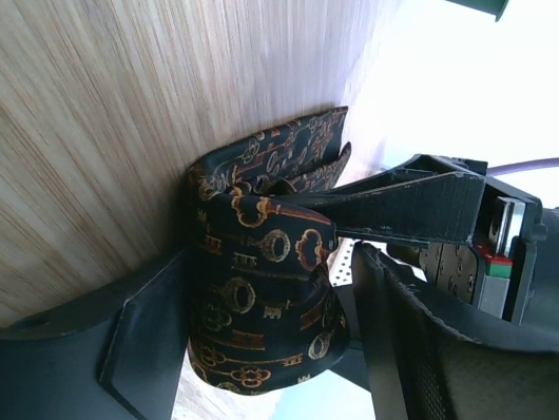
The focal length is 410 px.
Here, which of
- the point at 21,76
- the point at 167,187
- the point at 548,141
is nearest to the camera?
the point at 21,76

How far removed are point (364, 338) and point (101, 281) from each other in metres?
0.081

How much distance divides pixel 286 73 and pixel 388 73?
1.118ft

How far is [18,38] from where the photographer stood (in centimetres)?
6.5

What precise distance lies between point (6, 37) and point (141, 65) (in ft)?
0.107

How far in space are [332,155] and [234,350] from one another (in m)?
0.185

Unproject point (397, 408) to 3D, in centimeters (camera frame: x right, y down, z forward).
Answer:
(2.8, 4.7, 9.7)

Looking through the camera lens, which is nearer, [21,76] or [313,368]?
[21,76]

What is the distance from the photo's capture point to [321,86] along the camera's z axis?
23.5cm

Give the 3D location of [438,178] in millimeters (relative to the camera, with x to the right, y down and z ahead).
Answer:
(50, -10, 130)

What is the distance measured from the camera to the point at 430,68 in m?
0.689

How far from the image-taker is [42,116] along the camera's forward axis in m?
0.074

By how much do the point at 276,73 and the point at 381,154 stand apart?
2.066 feet

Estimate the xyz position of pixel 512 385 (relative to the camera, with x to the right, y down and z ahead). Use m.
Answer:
(0.029, 0.022, 0.051)

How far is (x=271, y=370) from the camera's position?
0.411ft

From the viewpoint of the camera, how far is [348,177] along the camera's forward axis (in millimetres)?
477

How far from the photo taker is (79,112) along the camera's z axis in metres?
0.082

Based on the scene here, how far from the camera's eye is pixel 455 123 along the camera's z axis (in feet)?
2.496

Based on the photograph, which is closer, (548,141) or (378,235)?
(378,235)

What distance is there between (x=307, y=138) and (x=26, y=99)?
161 millimetres

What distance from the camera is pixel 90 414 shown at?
0.070 m

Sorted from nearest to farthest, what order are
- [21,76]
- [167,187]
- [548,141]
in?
[21,76] < [167,187] < [548,141]

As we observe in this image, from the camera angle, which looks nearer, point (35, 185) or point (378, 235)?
point (35, 185)
